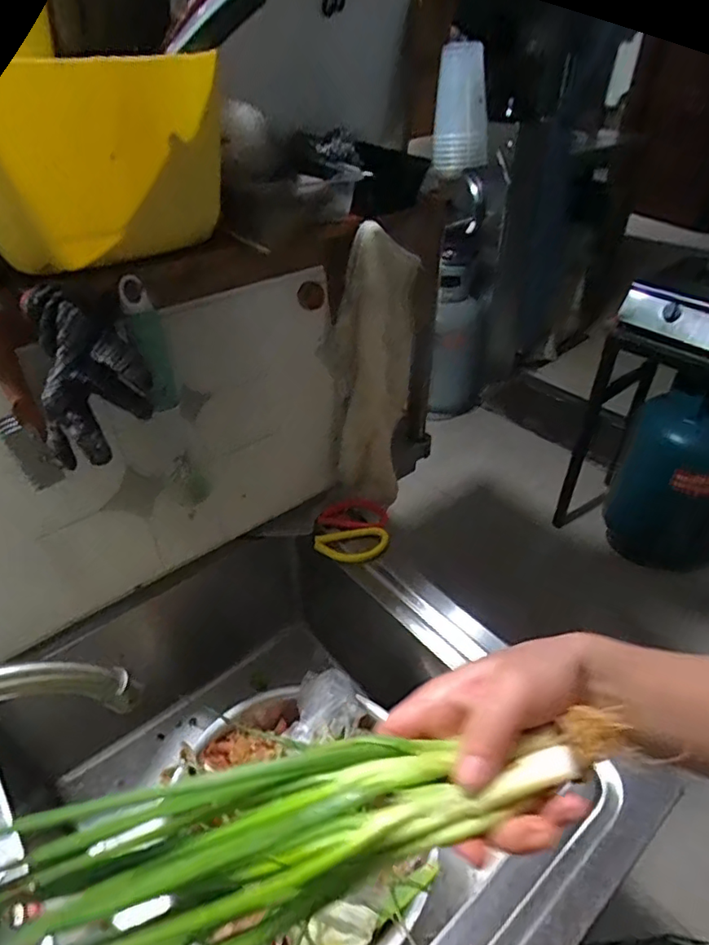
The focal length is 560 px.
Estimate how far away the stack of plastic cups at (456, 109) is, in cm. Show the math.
Edge pixels: (461, 39), (458, 176)
Real size ≈ 14.6 cm
Size in pixels = √((461 - 458)² + (176 - 39)²) = 137 px
Distance from the camera = focal length × real size / size in pixels = 560 × 14.6 / 137 = 59.7 cm
